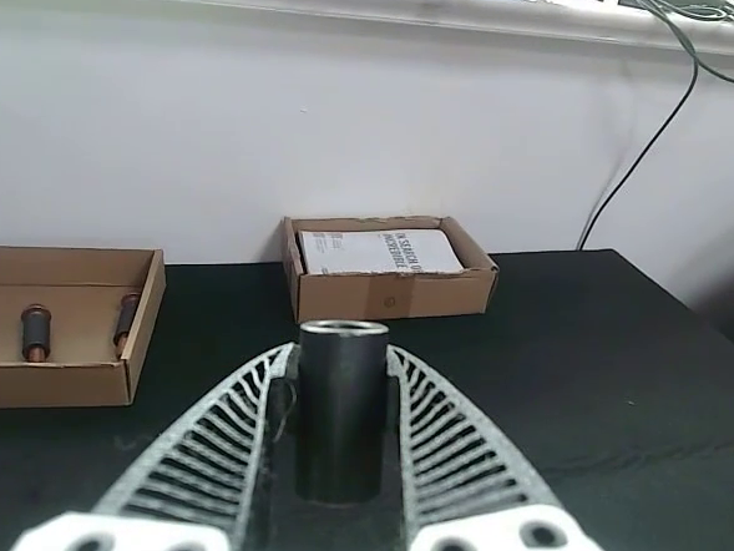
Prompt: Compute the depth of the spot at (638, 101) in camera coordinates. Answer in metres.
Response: Roughly 0.590 metres.

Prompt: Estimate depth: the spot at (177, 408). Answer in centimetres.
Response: Roughly 41.7 centimetres.

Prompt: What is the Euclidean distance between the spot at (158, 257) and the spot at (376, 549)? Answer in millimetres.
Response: Roughly 315 millimetres.

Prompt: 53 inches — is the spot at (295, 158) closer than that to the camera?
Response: Yes.

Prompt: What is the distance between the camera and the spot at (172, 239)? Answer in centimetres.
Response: Roughly 56.1 centimetres.

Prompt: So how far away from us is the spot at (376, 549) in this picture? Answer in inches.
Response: Roughly 13.1 inches.

